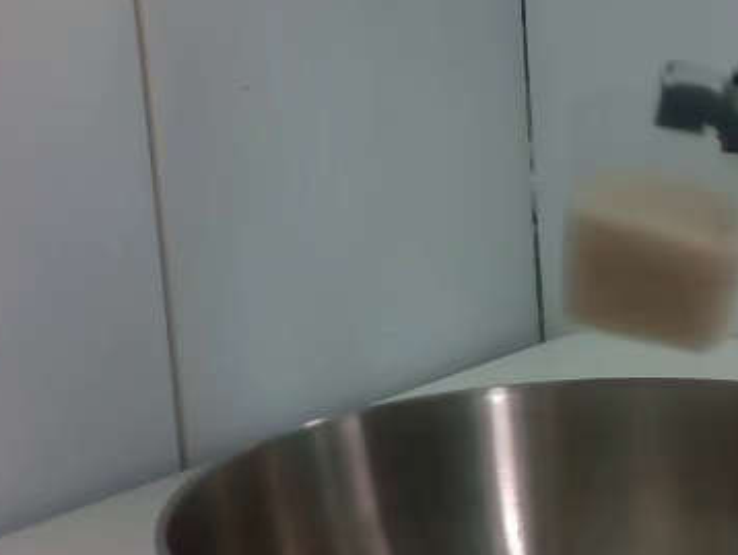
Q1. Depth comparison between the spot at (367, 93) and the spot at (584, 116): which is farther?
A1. The spot at (584, 116).

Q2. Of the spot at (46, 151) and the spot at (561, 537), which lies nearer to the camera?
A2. The spot at (561, 537).

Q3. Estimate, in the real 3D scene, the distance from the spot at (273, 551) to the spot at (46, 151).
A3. 32.9 cm.

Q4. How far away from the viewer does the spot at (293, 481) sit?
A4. 36.7 cm.

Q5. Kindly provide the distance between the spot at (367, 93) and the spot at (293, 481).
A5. 48.8 cm.

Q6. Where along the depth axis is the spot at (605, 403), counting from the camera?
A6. 39.8 cm.

